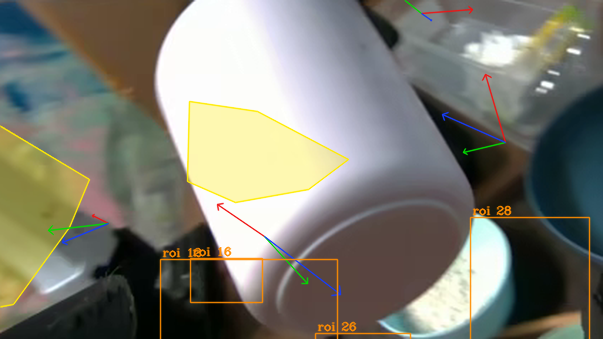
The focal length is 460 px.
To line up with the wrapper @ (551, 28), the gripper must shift right.
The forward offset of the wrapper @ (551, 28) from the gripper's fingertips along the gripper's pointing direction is 399 mm.
